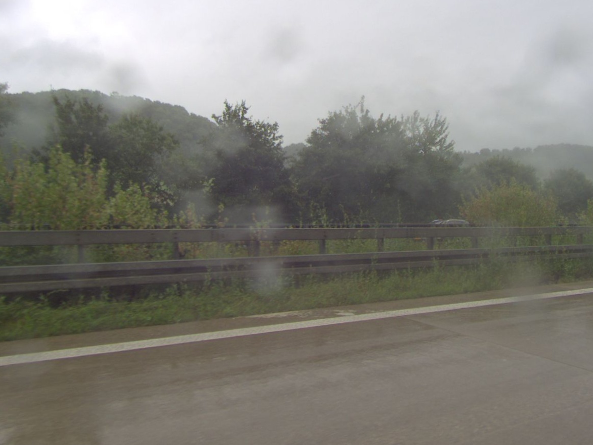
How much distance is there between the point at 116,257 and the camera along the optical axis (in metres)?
7.00

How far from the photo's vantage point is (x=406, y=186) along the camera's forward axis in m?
42.7

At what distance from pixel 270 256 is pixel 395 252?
7.49ft

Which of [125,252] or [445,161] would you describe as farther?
[445,161]

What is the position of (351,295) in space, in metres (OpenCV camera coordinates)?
(0.88, 1.12, 8.14)

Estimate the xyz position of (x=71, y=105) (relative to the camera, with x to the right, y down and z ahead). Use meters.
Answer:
(-12.79, -6.41, 27.89)

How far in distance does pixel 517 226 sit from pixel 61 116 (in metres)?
24.3

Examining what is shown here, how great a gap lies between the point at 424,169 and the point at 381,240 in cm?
3528

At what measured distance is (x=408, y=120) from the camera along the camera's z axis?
46.0 m

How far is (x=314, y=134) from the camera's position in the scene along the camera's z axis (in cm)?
3888

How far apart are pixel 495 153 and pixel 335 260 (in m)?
47.0

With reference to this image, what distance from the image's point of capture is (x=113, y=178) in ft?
94.1

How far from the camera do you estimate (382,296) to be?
8.45 m

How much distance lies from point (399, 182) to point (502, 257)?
31369mm

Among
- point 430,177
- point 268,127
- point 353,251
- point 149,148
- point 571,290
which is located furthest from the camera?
point 430,177

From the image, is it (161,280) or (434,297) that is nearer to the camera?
(161,280)

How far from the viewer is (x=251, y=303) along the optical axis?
7.31 meters

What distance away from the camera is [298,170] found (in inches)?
1597

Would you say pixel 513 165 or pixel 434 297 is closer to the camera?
pixel 434 297

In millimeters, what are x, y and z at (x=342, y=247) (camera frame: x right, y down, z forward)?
(836, 424, 9162)

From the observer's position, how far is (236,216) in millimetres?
33770

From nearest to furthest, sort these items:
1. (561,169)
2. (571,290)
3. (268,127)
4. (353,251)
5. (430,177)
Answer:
(353,251) → (571,290) → (268,127) → (430,177) → (561,169)

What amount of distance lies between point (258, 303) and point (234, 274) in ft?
1.74
